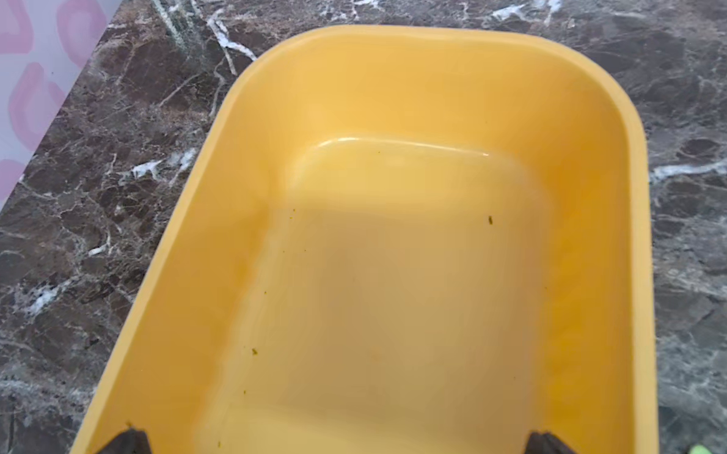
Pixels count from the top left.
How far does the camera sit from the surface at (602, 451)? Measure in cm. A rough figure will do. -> 13 centimeters
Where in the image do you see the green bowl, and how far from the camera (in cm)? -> I don't see the green bowl anywhere in the frame.
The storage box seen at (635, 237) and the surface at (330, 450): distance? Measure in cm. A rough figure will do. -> 14 centimeters
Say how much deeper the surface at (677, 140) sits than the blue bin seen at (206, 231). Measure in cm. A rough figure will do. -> I can't tell, because I don't see any blue bin.
